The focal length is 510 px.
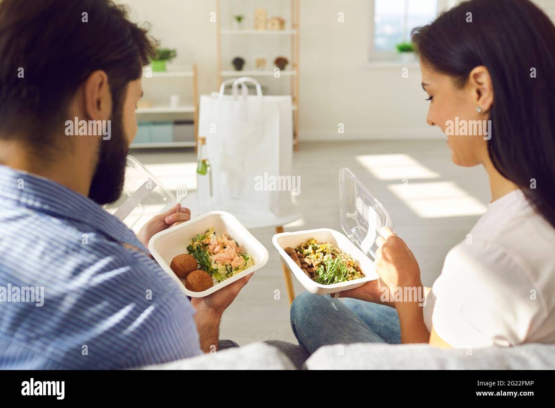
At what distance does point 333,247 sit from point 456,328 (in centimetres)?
56

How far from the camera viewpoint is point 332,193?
366 cm

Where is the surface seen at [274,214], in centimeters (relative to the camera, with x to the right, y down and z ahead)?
(-1, 4, 208)

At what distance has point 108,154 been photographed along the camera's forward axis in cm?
87

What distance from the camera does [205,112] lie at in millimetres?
2115

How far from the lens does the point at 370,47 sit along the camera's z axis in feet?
17.1

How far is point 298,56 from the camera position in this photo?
15.7 ft

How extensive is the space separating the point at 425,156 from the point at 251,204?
9.54 feet

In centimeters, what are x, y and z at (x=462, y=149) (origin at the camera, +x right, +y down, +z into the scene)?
(35, -10, 97)

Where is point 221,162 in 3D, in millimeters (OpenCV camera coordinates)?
(-233, -173, 2123)

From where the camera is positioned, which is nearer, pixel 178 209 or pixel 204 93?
pixel 178 209

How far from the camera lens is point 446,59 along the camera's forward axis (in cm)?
91

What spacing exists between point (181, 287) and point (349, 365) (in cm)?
56

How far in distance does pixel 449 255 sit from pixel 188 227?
2.45ft

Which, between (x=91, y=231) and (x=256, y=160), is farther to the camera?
(x=256, y=160)

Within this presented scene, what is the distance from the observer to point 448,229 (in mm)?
3055

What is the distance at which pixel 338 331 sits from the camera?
1.18 metres

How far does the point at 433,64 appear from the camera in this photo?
3.13 feet

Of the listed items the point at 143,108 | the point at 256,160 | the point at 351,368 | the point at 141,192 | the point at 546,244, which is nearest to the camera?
the point at 351,368

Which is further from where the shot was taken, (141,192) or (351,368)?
(141,192)

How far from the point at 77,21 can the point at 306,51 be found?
450 cm

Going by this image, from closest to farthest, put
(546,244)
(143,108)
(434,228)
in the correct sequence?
(546,244)
(434,228)
(143,108)

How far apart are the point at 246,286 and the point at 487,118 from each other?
170cm
